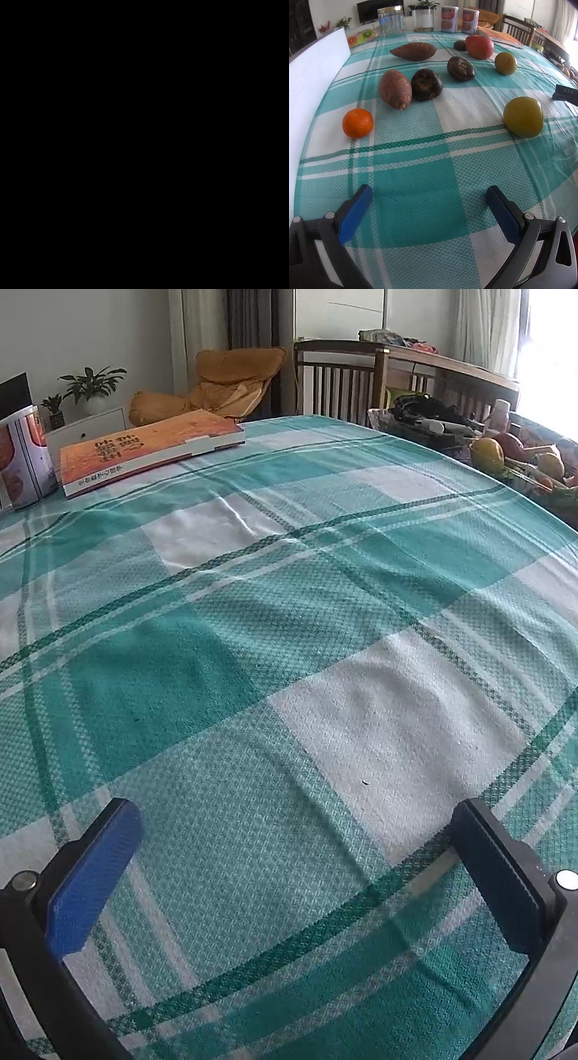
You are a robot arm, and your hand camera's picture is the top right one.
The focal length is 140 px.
Identify the one closer to the camera: the counter located at [412, 168] or the surface at [385, 75].
=> the counter located at [412, 168]
Is the gap between the camera and the orange located at [358, 122] smaller than 30 cm? Write 1 for yes and 0 for no.
=> 1
I'd like the distance from the camera to the surface at [360, 85].
=> 19 cm
